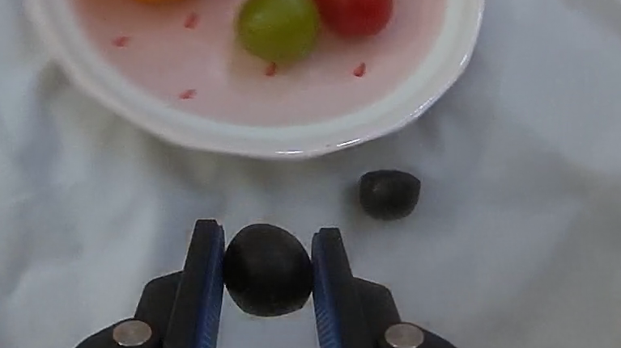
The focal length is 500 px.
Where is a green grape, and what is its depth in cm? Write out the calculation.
Position in the image: (277, 22)
Edge pixels: (247, 0), (312, 49)
Apparent span = sqrt((312 - 247)^2 + (49 - 0)^2) = 81 px
Actual span ≈ 3.2 cm
Distance from the camera = focal length * actual span / apparent span = 500 * 3.2 / 81 = 19.8 cm
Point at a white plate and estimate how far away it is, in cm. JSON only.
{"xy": [303, 122], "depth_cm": 18.4}
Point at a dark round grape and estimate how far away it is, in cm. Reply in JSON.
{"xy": [267, 270], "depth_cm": 10.9}
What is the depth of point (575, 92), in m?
0.211
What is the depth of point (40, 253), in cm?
15.9
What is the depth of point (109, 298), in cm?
15.9
